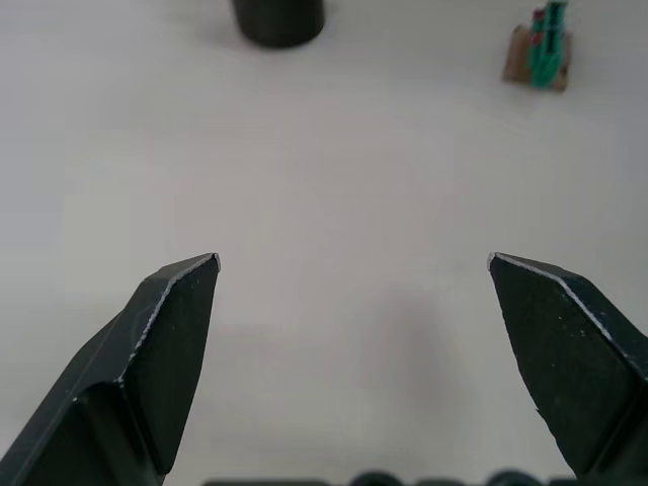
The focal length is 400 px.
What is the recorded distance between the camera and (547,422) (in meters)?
0.07

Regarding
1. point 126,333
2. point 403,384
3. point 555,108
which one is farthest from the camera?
point 555,108

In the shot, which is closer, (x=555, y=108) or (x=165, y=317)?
(x=165, y=317)

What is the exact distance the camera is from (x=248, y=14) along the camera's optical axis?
0.622ft

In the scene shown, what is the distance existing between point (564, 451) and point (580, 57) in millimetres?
193

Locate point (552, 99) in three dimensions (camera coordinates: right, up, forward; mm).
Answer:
(105, 65, 181)

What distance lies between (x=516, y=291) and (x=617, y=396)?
1.21 inches

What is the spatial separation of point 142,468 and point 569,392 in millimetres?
74

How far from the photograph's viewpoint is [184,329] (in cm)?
7.6

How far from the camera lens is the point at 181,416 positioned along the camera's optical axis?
74 mm

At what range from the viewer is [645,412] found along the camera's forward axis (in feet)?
0.19

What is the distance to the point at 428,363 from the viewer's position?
119mm

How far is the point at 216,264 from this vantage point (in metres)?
0.10

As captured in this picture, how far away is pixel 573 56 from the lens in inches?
7.53

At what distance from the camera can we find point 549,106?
7.04 inches

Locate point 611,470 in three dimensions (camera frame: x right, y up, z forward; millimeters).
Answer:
(45, -36, 62)

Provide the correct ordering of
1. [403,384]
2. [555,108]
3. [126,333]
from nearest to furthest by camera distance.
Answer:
[126,333] → [403,384] → [555,108]

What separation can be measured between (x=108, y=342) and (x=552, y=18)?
0.704ft

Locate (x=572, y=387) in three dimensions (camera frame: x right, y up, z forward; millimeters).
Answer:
(43, -26, 69)

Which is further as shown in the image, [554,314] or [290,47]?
[290,47]

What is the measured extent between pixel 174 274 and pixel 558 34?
0.19 m

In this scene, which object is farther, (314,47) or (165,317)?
(314,47)

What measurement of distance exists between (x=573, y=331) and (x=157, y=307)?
0.07 meters
